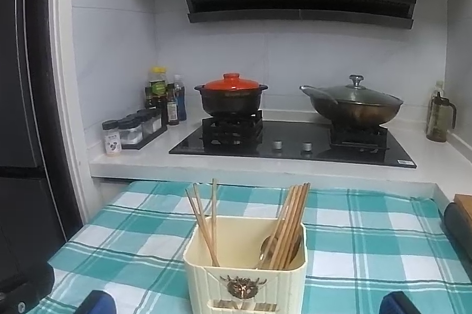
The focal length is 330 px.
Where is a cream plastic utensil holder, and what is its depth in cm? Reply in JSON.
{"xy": [273, 311], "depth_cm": 42.1}
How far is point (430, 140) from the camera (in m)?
1.105
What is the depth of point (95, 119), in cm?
95.8
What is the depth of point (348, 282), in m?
0.536
